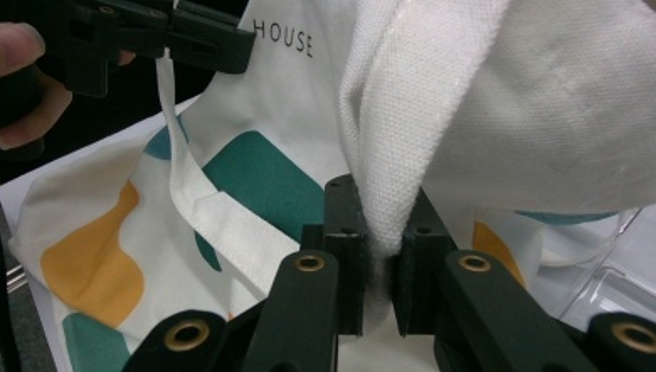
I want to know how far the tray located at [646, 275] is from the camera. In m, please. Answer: 0.223 m
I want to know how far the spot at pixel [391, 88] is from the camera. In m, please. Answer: 0.079 m
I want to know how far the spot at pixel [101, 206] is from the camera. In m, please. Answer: 0.313 m
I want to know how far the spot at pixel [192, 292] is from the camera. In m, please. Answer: 0.235 m
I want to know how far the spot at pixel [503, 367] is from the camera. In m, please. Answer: 0.048 m
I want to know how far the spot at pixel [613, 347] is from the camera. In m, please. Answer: 0.050 m
